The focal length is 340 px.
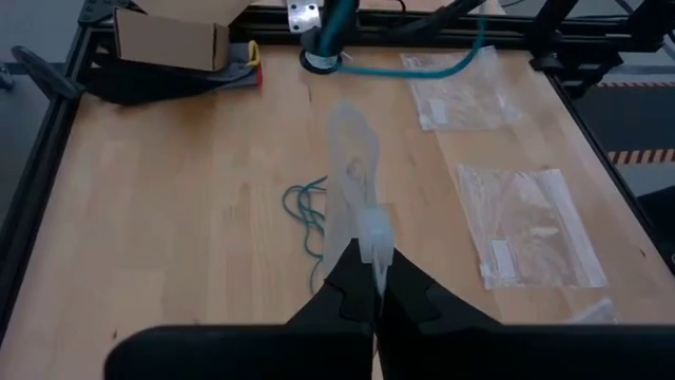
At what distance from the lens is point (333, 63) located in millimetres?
520

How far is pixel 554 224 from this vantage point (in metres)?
0.43

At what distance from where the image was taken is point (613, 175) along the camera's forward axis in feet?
1.60

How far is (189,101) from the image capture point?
1.507ft

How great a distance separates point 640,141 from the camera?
159.2 cm

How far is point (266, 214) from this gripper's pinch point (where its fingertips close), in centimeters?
29.5

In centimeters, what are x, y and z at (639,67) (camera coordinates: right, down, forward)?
(171.5, -72.2, 193.4)

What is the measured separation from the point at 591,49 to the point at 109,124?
0.82m

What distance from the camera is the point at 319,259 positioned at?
1.214 ft

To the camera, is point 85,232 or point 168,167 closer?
point 85,232

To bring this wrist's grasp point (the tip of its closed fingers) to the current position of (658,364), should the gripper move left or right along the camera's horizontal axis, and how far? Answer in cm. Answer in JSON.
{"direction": "right", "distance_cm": 2.5}

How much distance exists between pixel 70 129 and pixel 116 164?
0.268ft

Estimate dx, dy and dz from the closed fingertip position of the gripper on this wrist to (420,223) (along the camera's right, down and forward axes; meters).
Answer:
(0.086, 0.017, 0.299)

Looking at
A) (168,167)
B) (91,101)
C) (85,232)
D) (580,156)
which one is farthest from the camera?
(580,156)

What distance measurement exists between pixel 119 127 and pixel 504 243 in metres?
0.49

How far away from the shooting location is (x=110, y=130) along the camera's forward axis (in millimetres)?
420

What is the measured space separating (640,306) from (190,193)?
0.53 m

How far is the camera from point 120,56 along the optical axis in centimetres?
37.4

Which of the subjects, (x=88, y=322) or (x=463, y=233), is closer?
(x=88, y=322)

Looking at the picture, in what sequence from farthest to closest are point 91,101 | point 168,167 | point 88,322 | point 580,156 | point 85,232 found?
point 580,156
point 91,101
point 168,167
point 85,232
point 88,322

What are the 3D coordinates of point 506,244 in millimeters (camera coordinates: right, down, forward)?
(200, 61, 408)

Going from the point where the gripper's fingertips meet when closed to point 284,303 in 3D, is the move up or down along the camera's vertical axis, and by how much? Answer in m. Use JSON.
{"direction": "down", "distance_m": 0.092}

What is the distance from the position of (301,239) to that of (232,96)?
234 mm

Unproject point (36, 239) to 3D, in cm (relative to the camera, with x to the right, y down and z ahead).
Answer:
(-30.8, 4.6, 34.2)

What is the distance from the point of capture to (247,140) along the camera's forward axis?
1.439ft

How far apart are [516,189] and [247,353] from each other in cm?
48.4

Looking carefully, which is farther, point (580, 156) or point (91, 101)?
point (580, 156)
